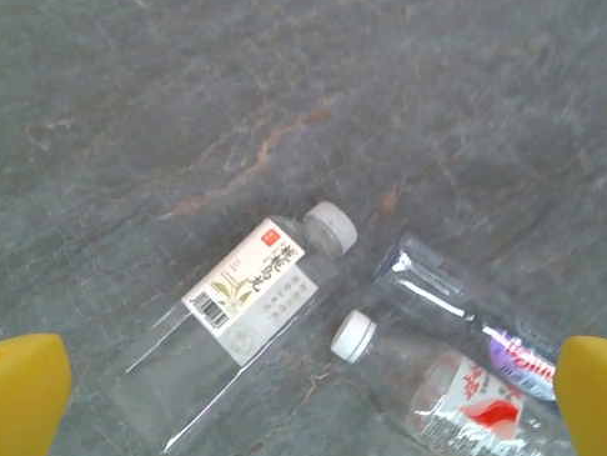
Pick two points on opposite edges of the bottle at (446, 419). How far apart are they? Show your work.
Physical size ≈ 6.0 cm
Edge pixels: (428, 448), (481, 368)
Size in pixels = √((481 - 428)² + (448 - 368)²) = 96 px
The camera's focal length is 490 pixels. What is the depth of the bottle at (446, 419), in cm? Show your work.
Distance = focal length · physical size / size in pixels = 490 · 6.0 / 96 = 30.6 cm
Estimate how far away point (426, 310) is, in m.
0.363
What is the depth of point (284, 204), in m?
0.400
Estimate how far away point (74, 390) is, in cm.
33.1
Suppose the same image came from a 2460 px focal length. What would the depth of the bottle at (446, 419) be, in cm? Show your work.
Distance = focal length · physical size / size in pixels = 2460 · 6.0 / 96 = 153.8 cm
